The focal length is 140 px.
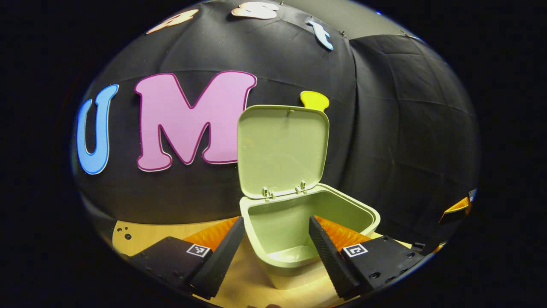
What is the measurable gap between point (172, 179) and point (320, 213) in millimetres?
411

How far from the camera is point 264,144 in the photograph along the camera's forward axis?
0.235m

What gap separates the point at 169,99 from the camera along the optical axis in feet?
0.751

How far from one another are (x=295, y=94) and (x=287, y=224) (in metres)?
0.451

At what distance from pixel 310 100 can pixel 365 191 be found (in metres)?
0.718

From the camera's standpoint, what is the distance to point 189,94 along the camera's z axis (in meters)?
0.256

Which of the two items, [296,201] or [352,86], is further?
[352,86]

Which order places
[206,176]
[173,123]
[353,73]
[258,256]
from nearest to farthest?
[258,256] → [173,123] → [206,176] → [353,73]

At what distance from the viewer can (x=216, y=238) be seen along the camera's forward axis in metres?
0.089

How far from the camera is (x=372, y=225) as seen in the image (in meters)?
0.142

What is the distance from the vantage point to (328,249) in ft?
0.246

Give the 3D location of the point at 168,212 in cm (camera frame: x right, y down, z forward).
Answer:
(-36.3, 21.4, 33.1)

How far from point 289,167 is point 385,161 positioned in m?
0.728

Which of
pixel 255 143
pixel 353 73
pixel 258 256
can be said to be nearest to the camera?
pixel 258 256

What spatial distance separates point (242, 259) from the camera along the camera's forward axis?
0.304 meters

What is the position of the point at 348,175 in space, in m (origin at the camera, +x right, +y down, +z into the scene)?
(0.490, 0.126, 0.791)

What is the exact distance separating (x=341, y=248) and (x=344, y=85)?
77.7 centimetres

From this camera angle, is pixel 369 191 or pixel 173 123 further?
pixel 369 191

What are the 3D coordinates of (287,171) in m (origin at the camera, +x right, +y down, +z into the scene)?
(0.027, 0.030, 0.268)

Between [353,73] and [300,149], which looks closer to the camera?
[300,149]

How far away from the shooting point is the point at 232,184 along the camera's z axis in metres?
0.413

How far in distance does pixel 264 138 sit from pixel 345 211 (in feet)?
0.725

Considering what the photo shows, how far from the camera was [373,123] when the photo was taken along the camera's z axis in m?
0.639
